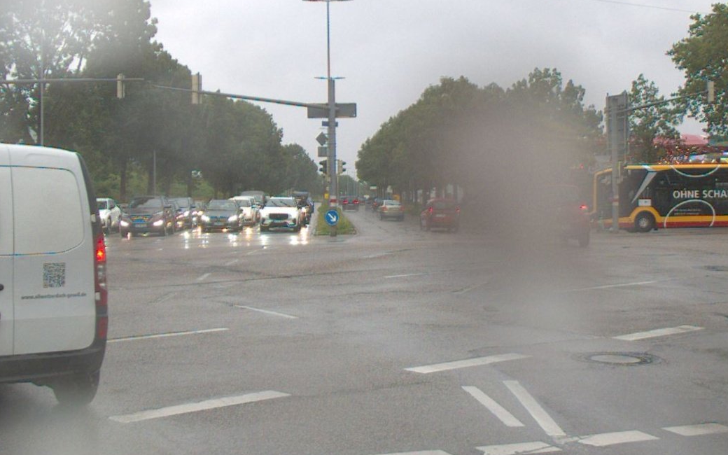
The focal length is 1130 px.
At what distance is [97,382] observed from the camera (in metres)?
7.24

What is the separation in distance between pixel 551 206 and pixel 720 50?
4172cm

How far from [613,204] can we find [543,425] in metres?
44.9

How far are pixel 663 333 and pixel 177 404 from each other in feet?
19.8

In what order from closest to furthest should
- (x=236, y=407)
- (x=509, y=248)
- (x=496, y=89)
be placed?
1. (x=236, y=407)
2. (x=509, y=248)
3. (x=496, y=89)

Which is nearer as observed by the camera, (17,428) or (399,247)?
(17,428)

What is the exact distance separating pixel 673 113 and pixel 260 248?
45.1m

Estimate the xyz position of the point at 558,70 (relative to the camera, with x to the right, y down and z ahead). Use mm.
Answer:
(13190, -10153, 76660)

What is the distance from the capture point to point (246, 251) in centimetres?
2421

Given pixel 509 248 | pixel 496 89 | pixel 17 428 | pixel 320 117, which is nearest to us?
pixel 17 428

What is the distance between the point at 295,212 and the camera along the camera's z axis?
5554 centimetres

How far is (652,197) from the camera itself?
184 feet

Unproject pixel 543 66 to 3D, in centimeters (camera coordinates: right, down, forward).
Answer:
(1218, -1040, 7673)

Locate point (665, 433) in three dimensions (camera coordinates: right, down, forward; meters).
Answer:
(1.91, 1.24, 7.25)

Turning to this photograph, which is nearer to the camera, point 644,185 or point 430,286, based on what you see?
point 430,286

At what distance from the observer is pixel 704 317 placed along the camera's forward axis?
537 inches

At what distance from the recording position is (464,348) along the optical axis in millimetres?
10952

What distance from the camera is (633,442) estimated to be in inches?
277

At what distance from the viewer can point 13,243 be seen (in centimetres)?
690

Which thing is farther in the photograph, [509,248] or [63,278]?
[509,248]

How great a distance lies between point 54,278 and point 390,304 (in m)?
7.85

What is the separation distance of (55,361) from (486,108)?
6405cm

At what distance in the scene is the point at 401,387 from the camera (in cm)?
894
